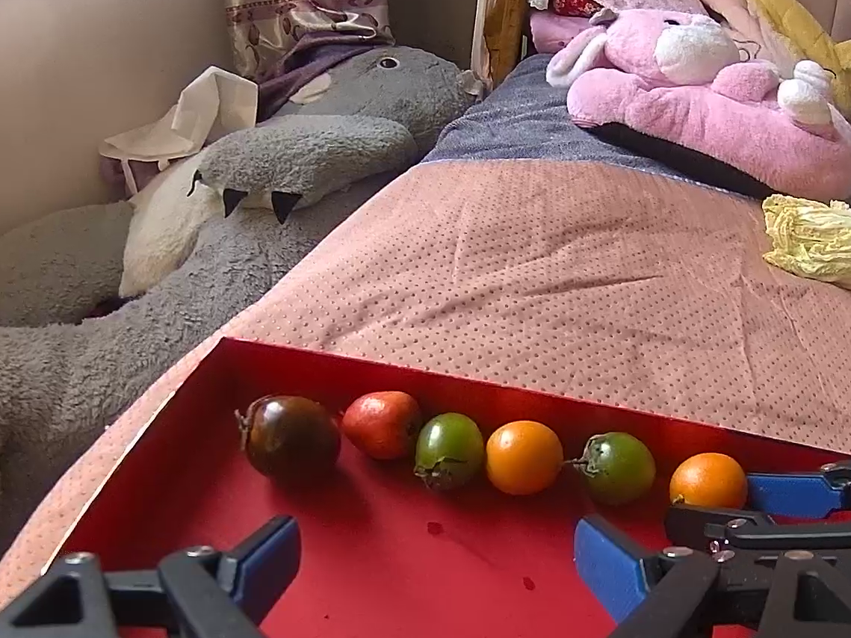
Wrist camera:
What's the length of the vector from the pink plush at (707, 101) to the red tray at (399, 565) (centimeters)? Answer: 56.5 centimeters
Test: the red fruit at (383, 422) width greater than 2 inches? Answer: no
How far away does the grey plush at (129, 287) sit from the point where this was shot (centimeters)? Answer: 76.9 centimeters
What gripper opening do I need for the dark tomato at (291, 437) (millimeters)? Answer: 40 millimeters
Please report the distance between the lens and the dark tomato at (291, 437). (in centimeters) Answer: 20.6 centimeters
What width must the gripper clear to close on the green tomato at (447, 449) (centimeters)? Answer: 2.8 centimeters
